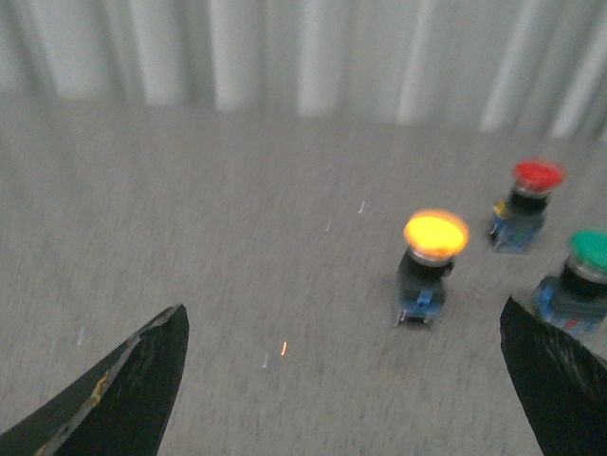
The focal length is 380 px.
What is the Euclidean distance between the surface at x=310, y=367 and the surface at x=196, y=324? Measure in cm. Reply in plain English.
The Euclidean distance from the surface at x=310, y=367 to the surface at x=196, y=324 measures 8.7 cm.

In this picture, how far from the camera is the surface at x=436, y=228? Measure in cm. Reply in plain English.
The depth of the surface at x=436, y=228 is 23.8 cm.

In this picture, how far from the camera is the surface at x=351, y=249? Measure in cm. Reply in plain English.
The surface at x=351, y=249 appears at a camera distance of 34.5 cm.

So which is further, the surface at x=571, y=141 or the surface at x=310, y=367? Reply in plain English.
Seen from the camera, of the surface at x=571, y=141 and the surface at x=310, y=367 the further one is the surface at x=571, y=141.

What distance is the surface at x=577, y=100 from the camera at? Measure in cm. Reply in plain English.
Measured from the camera, the surface at x=577, y=100 is 57.8 cm away.

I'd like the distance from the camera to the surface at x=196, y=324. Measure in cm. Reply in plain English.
The range from the camera to the surface at x=196, y=324 is 26.8 cm.

